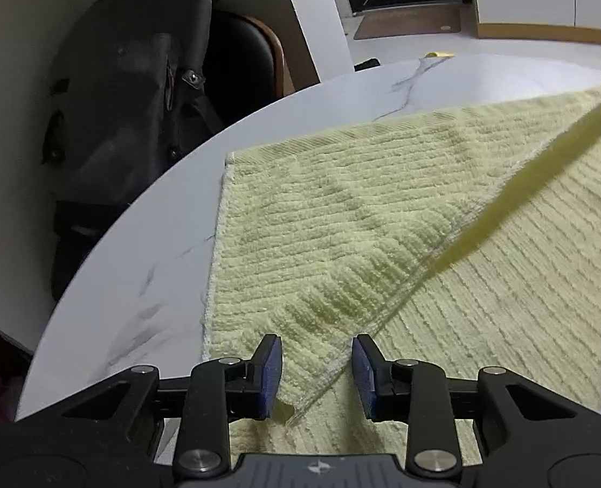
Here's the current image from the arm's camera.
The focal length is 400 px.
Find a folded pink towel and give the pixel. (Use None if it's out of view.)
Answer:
None
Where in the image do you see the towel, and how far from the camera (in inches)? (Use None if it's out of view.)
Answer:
(432, 229), 7.3 inches
